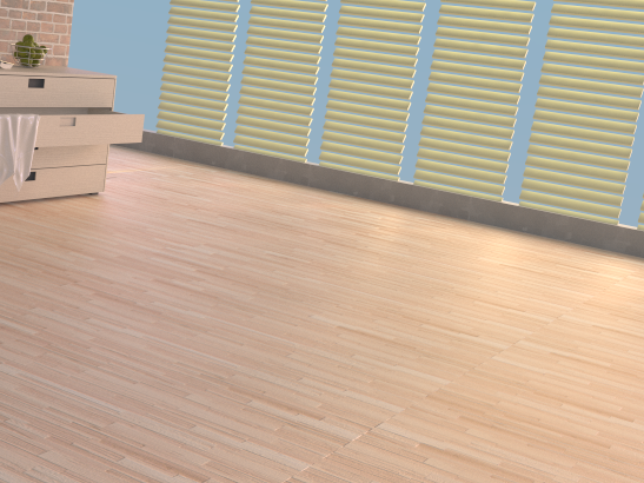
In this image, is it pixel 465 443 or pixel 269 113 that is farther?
pixel 269 113

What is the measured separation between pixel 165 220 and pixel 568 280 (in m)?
1.84

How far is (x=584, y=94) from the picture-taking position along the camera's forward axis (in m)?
5.73

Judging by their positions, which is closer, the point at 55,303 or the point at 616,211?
the point at 55,303

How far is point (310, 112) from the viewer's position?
21.3ft

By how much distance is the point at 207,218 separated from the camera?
5030 mm

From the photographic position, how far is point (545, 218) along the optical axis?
5.87 m

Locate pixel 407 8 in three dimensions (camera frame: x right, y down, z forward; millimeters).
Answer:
(501, -1361, 6124)

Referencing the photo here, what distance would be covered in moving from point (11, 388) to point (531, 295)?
97.4 inches

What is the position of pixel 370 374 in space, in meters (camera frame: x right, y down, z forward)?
(0.14, 0.38, 3.06)

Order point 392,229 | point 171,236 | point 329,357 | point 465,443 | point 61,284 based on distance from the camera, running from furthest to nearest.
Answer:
point 392,229
point 171,236
point 61,284
point 329,357
point 465,443

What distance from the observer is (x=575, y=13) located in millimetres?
5685

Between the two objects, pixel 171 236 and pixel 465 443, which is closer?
pixel 465 443

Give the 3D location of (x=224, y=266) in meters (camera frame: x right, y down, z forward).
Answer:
(-0.38, 0.10, 4.09)

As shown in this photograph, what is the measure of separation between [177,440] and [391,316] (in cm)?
148

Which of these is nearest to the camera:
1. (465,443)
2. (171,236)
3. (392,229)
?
(465,443)

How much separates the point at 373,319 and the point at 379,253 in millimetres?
1155

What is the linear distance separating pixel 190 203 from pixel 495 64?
1.91m

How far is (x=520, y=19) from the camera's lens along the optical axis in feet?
19.1

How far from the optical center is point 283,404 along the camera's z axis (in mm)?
2702

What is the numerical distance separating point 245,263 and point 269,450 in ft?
6.10

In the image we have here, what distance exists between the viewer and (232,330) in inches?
129

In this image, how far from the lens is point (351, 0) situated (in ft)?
20.6
